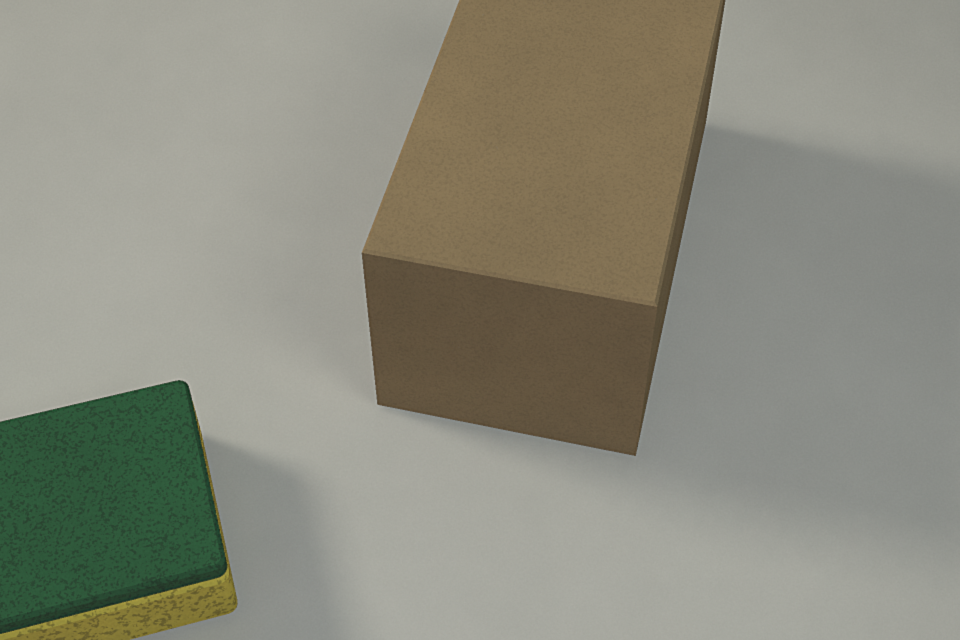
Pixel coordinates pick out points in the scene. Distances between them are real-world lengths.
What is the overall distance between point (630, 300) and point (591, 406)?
47 mm

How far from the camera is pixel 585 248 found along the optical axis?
0.368 m

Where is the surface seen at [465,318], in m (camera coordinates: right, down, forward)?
(-0.004, 0.000, 0.379)

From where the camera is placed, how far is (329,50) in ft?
1.690

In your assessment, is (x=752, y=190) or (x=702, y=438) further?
(x=752, y=190)

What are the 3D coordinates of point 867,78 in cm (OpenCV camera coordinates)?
(13.3, -8.3, 50.5)

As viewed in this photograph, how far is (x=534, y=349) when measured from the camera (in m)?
0.382

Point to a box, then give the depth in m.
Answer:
(541, 215), 0.375 m

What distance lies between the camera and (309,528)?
396 mm

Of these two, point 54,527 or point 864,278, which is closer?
point 54,527

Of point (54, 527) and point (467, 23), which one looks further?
point (467, 23)

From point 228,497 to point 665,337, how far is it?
135 mm

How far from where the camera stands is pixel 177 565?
0.360 metres

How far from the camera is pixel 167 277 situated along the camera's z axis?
1.480 ft

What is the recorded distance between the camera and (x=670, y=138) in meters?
0.392

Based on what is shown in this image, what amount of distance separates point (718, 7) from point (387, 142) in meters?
0.121

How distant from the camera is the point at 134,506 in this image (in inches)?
14.58

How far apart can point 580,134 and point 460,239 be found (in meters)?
0.049
